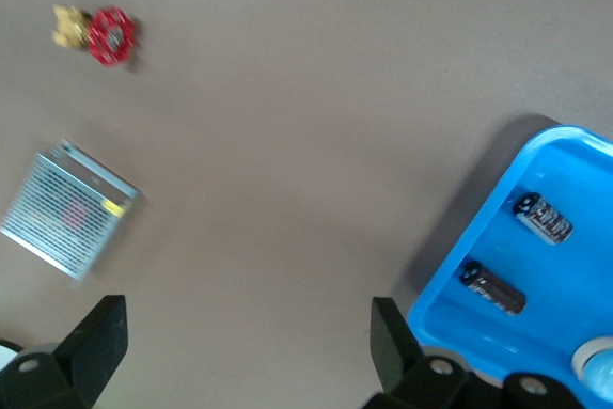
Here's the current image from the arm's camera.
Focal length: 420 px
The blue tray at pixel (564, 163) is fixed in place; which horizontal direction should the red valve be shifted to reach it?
Right
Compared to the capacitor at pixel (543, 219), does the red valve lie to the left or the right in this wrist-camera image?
Left
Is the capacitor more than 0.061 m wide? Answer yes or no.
No
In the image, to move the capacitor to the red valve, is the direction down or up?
Up
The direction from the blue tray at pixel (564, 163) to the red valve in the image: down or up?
Up
